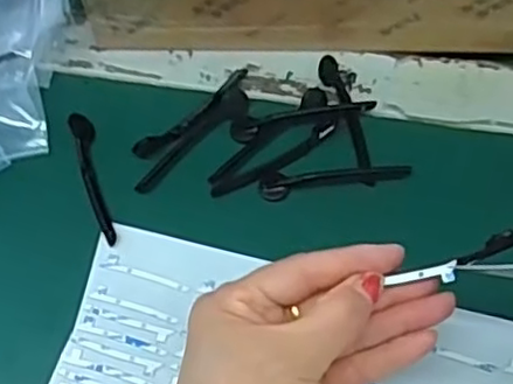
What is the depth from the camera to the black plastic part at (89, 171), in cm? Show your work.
Opposite edges: (78, 113), (111, 246)
Physical size across the view: about 6.8 cm
Size in pixels = sqrt((111 - 78)^2 + (246 - 113)^2) = 137 px
Focal length: about 740 px
Distance from the camera = focal length * physical size / size in pixels = 740 * 6.8 / 137 = 36.7 cm
